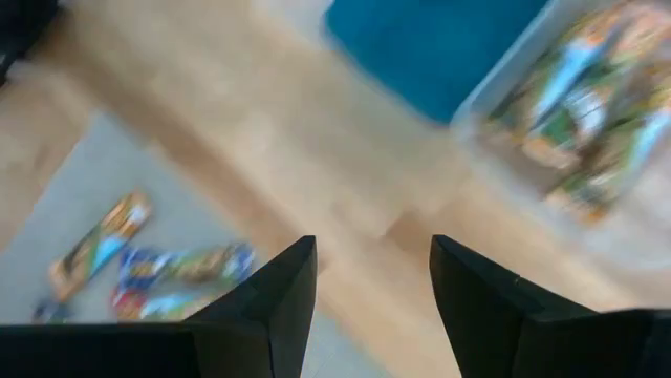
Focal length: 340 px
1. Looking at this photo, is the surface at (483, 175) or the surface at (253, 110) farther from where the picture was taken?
The surface at (253, 110)
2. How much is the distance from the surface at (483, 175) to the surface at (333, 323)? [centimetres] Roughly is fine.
About 18 cm
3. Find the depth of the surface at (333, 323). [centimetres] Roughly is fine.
About 30 cm
